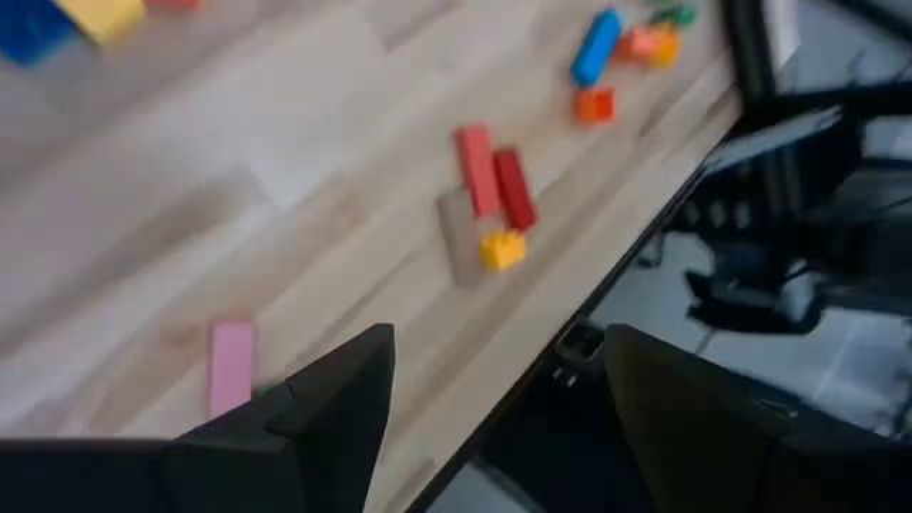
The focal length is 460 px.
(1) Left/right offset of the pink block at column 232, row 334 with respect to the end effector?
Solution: left: 163 mm
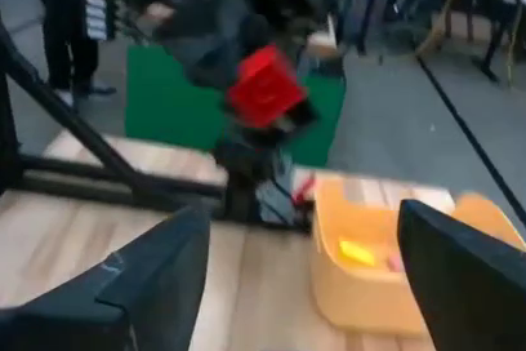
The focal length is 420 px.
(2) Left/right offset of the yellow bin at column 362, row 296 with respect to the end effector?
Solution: right: 90 mm
